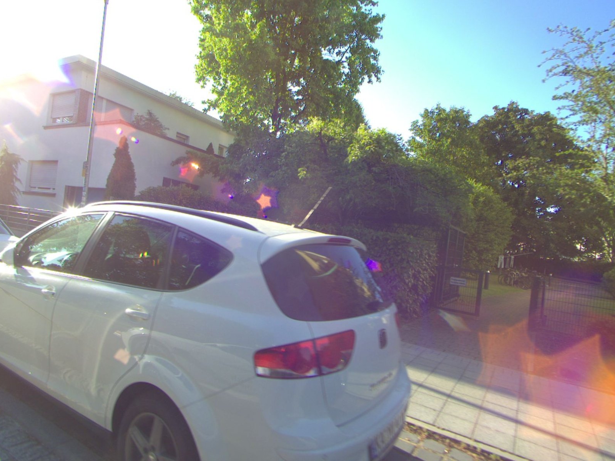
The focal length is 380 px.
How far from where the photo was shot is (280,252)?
1900mm

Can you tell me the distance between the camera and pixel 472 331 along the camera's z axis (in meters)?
7.26

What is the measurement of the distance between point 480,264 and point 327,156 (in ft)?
60.5

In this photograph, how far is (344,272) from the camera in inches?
84.3

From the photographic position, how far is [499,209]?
2411cm

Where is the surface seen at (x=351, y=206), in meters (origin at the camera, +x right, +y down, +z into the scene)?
(1.25, -0.66, 11.01)

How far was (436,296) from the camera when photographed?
9.05 m

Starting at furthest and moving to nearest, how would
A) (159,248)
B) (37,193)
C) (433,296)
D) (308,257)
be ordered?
(37,193)
(433,296)
(159,248)
(308,257)

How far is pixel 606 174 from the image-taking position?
5155 millimetres

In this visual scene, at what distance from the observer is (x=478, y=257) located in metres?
23.1

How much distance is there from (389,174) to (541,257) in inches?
1901

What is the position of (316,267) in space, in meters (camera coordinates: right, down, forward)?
(0.05, 0.18, 1.93)

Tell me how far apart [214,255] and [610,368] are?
6.42 meters

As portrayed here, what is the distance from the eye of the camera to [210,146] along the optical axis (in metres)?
20.2

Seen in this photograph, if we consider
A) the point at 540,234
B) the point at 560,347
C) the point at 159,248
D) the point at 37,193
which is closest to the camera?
the point at 159,248

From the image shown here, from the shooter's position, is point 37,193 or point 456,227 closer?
point 456,227

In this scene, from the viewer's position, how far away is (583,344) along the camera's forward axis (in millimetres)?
7179

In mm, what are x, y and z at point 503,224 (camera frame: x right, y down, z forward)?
(11805, -318, 23152)

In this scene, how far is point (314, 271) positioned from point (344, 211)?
727cm

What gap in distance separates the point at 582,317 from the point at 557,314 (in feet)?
2.63

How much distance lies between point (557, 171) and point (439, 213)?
3.26m

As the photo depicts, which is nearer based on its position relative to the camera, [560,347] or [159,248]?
[159,248]

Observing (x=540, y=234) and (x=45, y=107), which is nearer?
(x=45, y=107)
